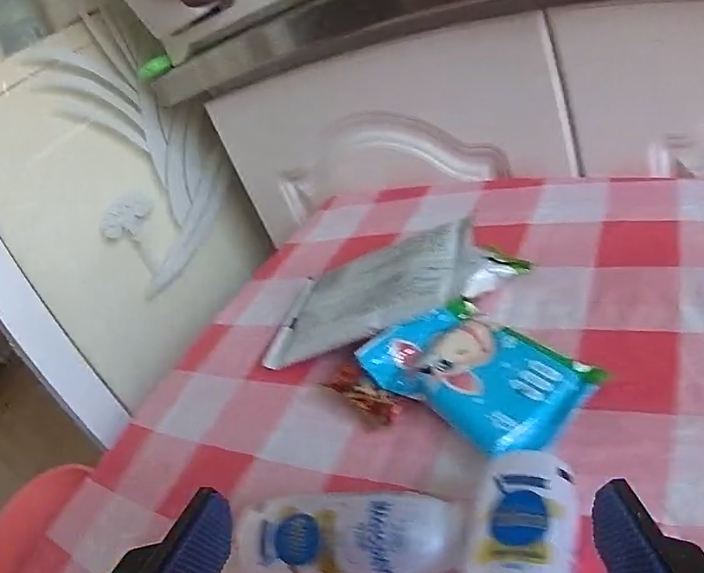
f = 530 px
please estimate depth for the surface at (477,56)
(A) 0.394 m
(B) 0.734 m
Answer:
A
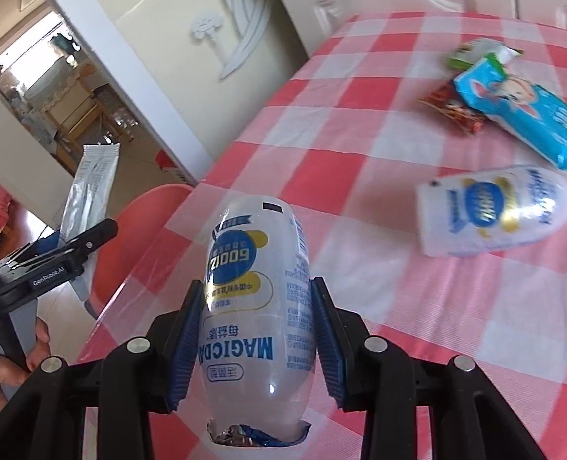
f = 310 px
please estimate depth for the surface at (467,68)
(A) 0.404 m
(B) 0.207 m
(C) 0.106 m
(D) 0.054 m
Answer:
B
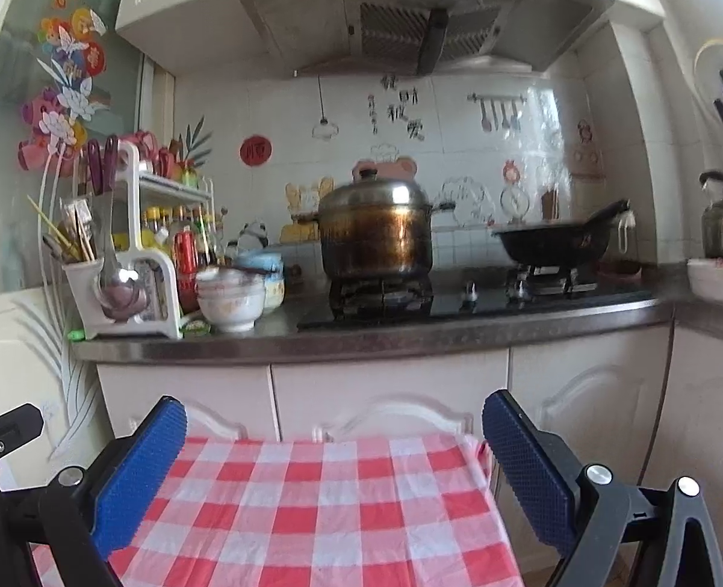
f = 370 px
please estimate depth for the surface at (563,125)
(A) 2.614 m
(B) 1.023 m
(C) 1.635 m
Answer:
B
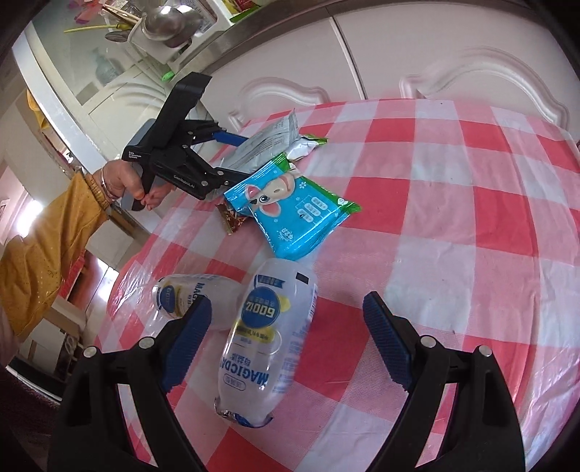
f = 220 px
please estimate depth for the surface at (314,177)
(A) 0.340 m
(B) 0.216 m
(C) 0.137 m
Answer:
B
